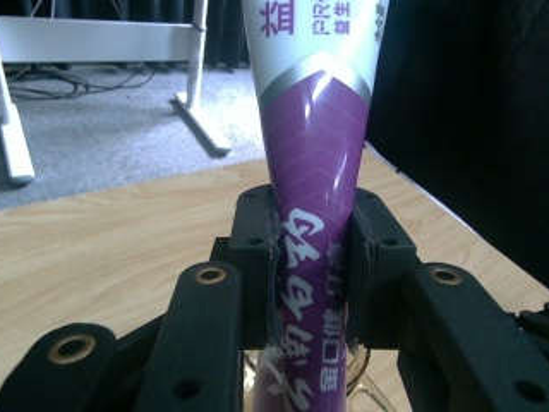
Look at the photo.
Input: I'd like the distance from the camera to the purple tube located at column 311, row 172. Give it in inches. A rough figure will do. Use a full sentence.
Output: In this image, the depth of the purple tube located at column 311, row 172 is roughly 3 in.
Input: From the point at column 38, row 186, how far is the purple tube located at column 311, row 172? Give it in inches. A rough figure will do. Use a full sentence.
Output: The 3D distance between the point at column 38, row 186 and the purple tube located at column 311, row 172 comes to 53 in.
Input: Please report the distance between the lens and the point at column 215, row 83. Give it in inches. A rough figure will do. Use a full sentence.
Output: The depth of the point at column 215, row 83 is 81 in.
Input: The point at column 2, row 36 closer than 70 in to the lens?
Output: yes
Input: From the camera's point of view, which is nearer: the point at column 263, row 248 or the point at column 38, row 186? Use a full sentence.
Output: Between the point at column 263, row 248 and the point at column 38, row 186, the one that comes first in depth is the point at column 263, row 248.
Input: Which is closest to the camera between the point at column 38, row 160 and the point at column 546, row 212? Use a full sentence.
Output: Looking at the point at column 38, row 160 and the point at column 546, row 212, what sits nearer the lens is the point at column 546, row 212.
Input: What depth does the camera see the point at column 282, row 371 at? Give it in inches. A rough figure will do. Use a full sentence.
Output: In camera coordinates, the point at column 282, row 371 has a depth of 4 in.
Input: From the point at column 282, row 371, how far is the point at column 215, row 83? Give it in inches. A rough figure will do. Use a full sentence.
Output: The vector from the point at column 282, row 371 to the point at column 215, row 83 has a length of 84 in.
